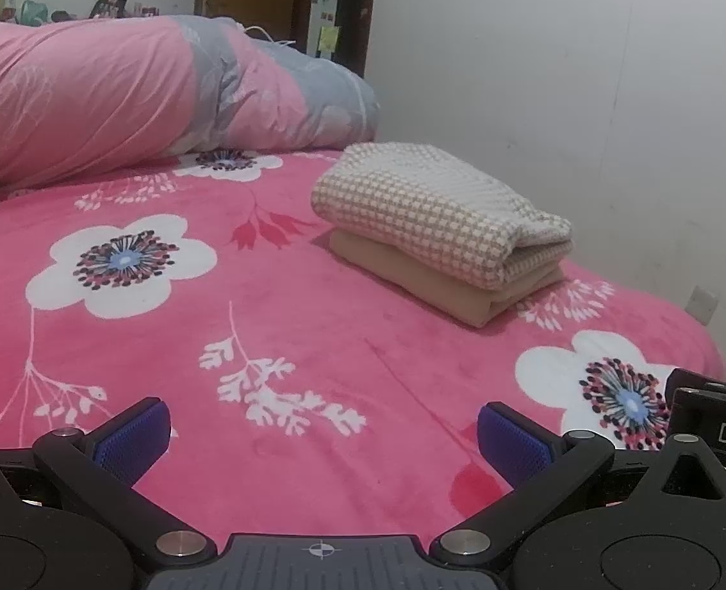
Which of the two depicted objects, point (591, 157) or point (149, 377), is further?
point (591, 157)

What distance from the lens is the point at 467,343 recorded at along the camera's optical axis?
0.506 metres

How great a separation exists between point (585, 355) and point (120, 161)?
80.0cm

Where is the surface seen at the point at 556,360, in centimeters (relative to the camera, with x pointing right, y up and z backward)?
(21.0, -7.0, -49.0)

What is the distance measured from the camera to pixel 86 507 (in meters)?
0.066

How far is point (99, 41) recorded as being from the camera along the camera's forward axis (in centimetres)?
63.7

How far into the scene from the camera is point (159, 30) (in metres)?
0.726

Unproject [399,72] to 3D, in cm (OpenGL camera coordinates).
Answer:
(16.3, 92.3, -185.1)

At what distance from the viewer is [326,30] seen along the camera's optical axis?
2938 mm

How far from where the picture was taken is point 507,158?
156.0 centimetres

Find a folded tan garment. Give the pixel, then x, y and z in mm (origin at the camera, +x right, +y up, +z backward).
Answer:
(443,283), at (91, 13, -542)

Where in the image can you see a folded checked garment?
[434, 209]

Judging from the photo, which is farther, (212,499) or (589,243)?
(589,243)

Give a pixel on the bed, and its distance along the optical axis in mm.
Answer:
(257,332), 475 mm

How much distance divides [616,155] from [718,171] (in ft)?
1.062

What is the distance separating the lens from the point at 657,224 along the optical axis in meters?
1.184

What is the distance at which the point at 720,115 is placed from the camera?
94.3 centimetres

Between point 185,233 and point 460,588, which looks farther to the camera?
point 185,233

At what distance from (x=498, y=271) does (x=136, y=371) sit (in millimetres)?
369

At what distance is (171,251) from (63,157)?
31.9 cm
